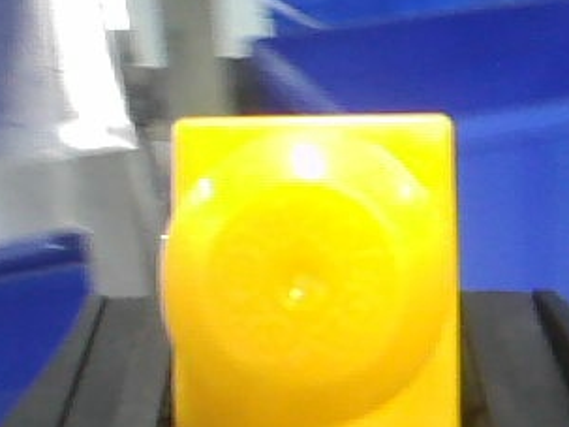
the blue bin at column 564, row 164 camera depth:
28 inches.
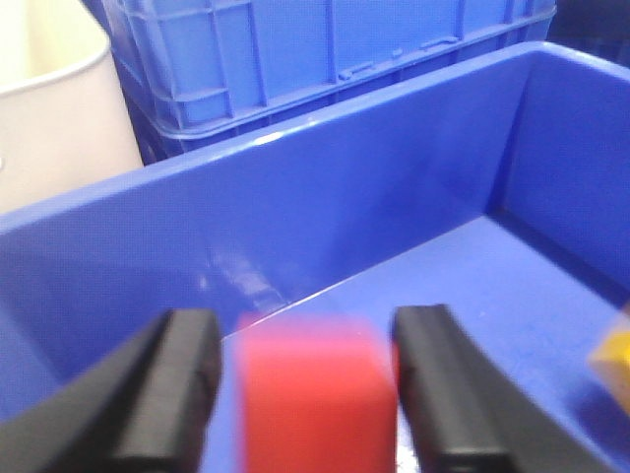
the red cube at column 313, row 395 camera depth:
4 inches.
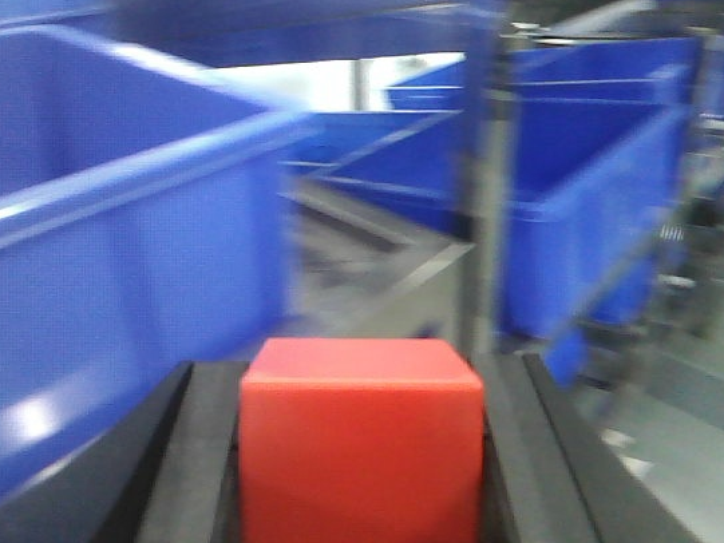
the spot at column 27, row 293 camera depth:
12 inches.
